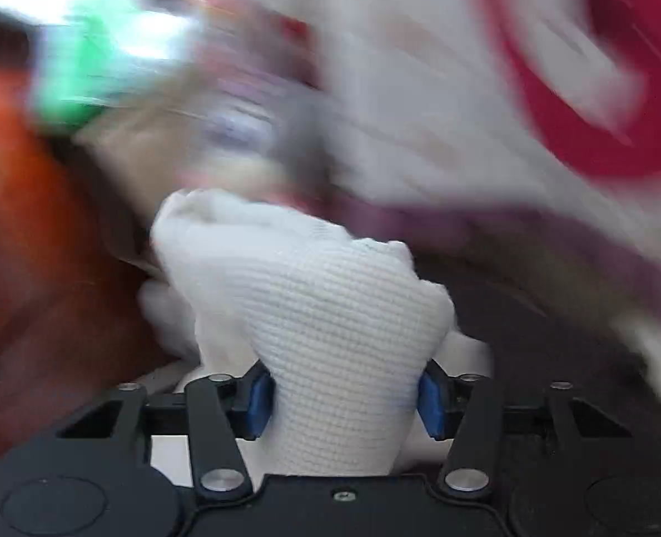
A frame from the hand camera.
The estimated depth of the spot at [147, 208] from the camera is 23.0 inches.
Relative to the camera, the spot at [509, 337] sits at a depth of 9.7 inches.
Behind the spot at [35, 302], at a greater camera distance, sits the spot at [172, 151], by 8.1 inches.
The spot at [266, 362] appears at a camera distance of 4.4 inches.
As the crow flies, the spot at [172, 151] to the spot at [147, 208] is 3.8 inches.
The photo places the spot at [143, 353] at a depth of 18.1 inches.
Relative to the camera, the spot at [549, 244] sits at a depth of 11.9 inches.
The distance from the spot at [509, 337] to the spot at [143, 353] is 16.1 inches.
